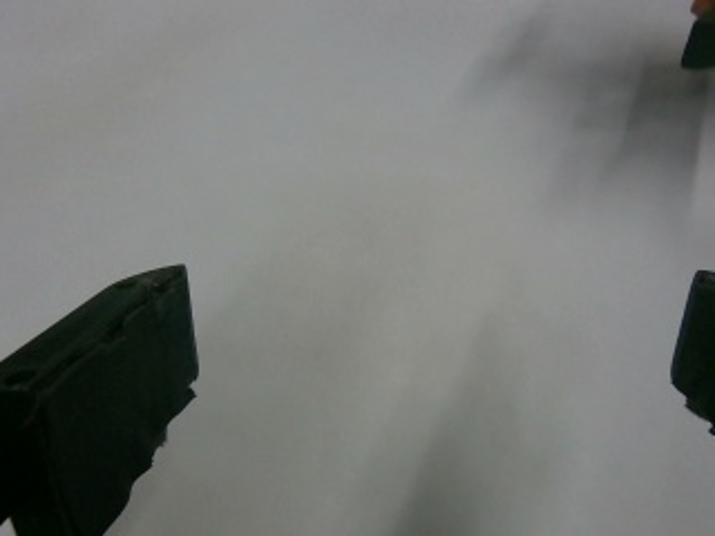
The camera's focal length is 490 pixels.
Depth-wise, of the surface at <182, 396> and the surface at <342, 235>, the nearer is the surface at <182, 396>.
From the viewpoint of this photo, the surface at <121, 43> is 0.293 meters away.
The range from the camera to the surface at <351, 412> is 0.167 meters.
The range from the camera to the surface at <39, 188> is 0.224 meters.
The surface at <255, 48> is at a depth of 0.295 meters.
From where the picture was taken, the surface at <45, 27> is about 0.299 meters away.
